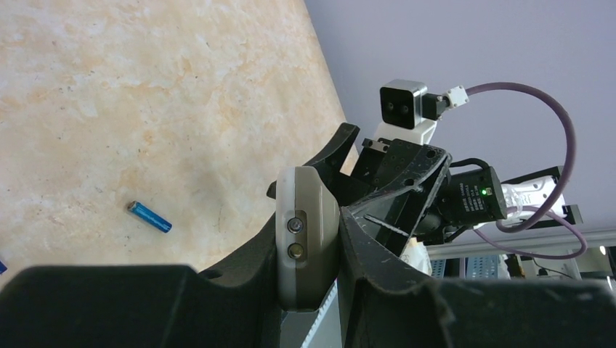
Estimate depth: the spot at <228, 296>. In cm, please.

About 4.3cm.

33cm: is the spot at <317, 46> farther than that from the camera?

Yes.

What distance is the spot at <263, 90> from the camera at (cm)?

About 49.7cm.

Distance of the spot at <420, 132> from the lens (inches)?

About 12.0in.

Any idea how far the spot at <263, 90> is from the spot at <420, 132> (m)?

About 0.281m.

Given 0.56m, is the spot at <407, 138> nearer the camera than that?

Yes.

